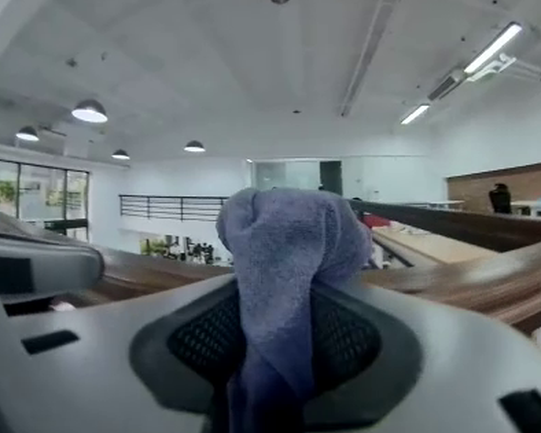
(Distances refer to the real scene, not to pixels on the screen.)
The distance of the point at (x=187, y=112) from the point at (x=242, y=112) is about 1.75 m.
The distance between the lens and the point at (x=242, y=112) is 6.03 m.
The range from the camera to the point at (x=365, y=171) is 5.84 m.
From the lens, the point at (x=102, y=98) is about 4.07 m away.
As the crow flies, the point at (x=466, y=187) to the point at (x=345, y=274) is 6.39 m.
